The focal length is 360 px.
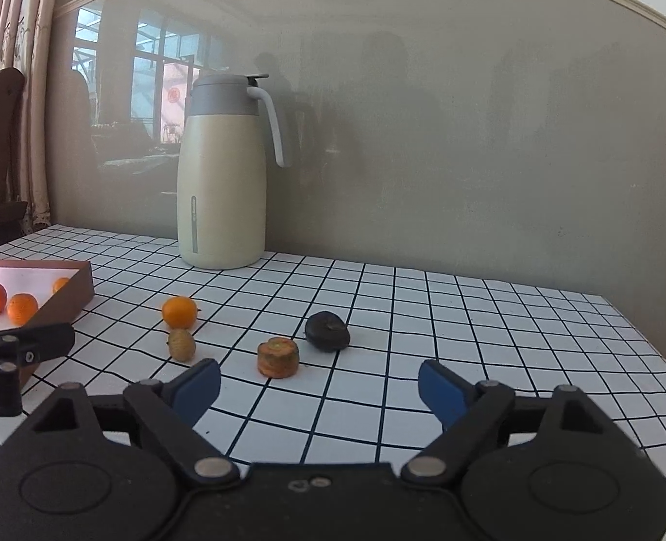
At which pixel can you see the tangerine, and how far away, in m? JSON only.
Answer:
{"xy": [179, 312], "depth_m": 0.333}

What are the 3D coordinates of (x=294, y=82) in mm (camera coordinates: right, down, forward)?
(-61, -304, 526)

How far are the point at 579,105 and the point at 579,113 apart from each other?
13mm

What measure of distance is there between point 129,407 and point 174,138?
25.12 inches

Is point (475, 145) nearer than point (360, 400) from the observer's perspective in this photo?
No

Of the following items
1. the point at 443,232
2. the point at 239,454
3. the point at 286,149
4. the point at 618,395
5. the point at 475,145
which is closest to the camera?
the point at 239,454

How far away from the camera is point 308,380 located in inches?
11.56

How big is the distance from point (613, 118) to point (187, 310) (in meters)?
0.698

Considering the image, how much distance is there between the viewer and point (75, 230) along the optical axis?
634 millimetres

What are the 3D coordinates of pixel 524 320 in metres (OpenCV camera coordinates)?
(0.247, 0.063, 0.417)

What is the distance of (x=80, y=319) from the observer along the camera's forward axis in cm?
33.5

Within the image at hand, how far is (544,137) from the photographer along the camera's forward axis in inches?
18.82

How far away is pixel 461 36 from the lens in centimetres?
45.4

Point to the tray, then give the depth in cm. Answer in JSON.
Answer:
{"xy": [80, 283], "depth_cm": 34.4}

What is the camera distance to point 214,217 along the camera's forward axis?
1.540ft

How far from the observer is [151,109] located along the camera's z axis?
22.87 inches

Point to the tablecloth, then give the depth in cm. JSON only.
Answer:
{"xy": [476, 337], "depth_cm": 37.6}

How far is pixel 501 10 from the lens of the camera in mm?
422

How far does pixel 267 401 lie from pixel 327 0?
0.580m

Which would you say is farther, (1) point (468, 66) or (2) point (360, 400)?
(1) point (468, 66)
